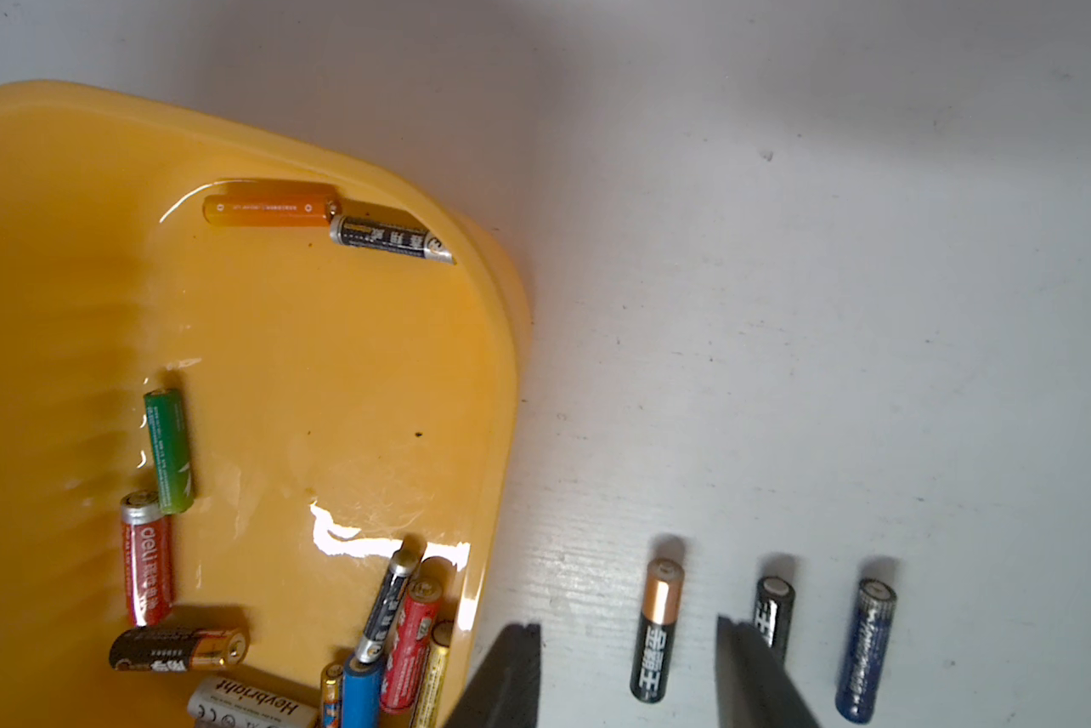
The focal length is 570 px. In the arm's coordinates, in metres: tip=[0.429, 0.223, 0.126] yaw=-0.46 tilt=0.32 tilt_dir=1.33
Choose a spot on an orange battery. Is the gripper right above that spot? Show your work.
Orange battery: at (283, 208)
Where the gripper would land: (643, 427)
Offset right in the image: about -0.122 m
Offset up in the image: about 0.070 m
Image right, in the arm's axes = (cos(yaw), sin(yaw)) = (cos(-0.46), sin(-0.46)) = (0.896, -0.444)
Image up, in the arm's axes = (-sin(yaw), cos(yaw)) = (0.444, 0.896)
Move = offset right * image right + offset up * image up = -0.122 * (0.896, -0.444) + 0.070 * (0.444, 0.896) = (-0.078, 0.117) m
Goal = tip + move = (0.429, 0.223) + (-0.078, 0.117) = (0.351, 0.340) m
Distance to move = sqrt((-0.078)^2 + 0.117^2) = 0.141 m
Lined up (within 0.02 m)? 0.141 >= 0.02, so no
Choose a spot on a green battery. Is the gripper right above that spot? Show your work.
Green battery: at (164, 403)
Where the gripper would land: (643, 427)
Offset right in the image: about -0.173 m
Offset up in the image: about 0.006 m
Image right, in the arm's axes = (cos(yaw), sin(yaw)) = (cos(-0.46), sin(-0.46)) = (0.896, -0.444)
Image up, in the arm's axes = (-sin(yaw), cos(yaw)) = (0.444, 0.896)
Move = offset right * image right + offset up * image up = -0.173 * (0.896, -0.444) + 0.006 * (0.444, 0.896) = (-0.152, 0.082) m
Goal = tip + move = (0.429, 0.223) + (-0.152, 0.082) = (0.277, 0.305) m
Distance to move = sqrt((-0.152)^2 + 0.082^2) = 0.173 m
Lined up (within 0.02 m)? 0.173 >= 0.02, so no
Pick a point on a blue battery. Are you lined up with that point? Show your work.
Blue battery: at (878, 601)
Where the gripper would land: (643, 427)
Offset right in the image: about 0.083 m
Offset up in the image: about -0.054 m
Image right, in the arm's axes = (cos(yaw), sin(yaw)) = (cos(-0.46), sin(-0.46)) = (0.896, -0.444)
Image up, in the arm's axes = (-sin(yaw), cos(yaw)) = (0.444, 0.896)
Move = offset right * image right + offset up * image up = 0.083 * (0.896, -0.444) + (-0.054) * (0.444, 0.896) = (0.050, -0.085) m
Goal = tip + move = (0.429, 0.223) + (0.050, -0.085) = (0.479, 0.138) m
Distance to move = sqrt(0.050^2 + (-0.085)^2) = 0.099 m
Lined up (within 0.02 m)? 0.099 >= 0.02, so no
